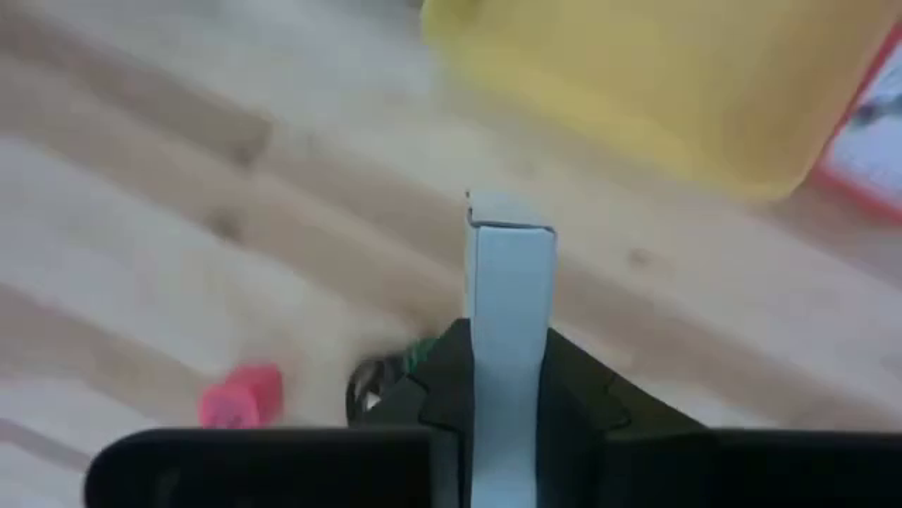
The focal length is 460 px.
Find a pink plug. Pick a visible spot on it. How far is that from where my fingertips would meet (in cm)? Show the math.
Where the fingertips would meet: at (497, 335), depth ≈ 10.9 cm
Pink plug: at (243, 401), depth ≈ 25.6 cm
Forward = object depth - fingertip depth = 25.6 - 10.9 = 14.7 cm
Right of the fingertips ≈ -12.8 cm
Down from the fingertips ≈ 6.3 cm
Distance = √(forward² + right² + down²) = √(14.7² + (-12.8)² + 6.3²) = 20.5 cm
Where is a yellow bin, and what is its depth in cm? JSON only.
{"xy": [706, 83], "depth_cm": 25.8}
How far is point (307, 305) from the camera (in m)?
0.286
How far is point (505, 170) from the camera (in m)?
0.270
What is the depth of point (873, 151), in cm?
22.8
